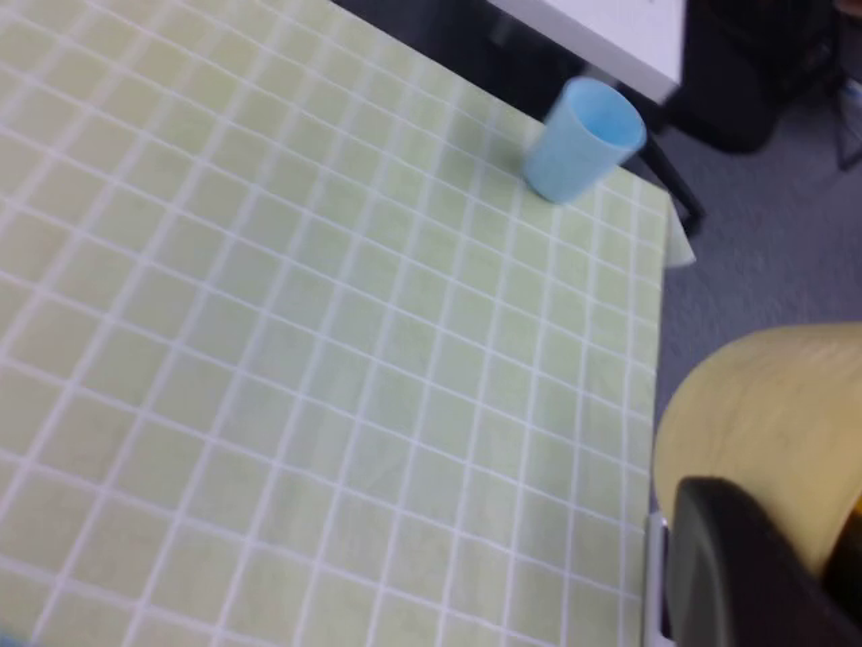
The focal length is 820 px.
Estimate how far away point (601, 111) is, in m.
0.768
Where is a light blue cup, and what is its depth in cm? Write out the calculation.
Location: (582, 139)
Edge pixels: (531, 188), (623, 96)
Size in pixels = √((623 - 531)² + (188 - 96)²) = 130 px
Real size ≈ 11.6 cm
Distance = focal length × real size / size in pixels = 820 × 11.6 / 130 = 73.2 cm
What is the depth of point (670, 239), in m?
0.878
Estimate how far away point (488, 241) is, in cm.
71.6
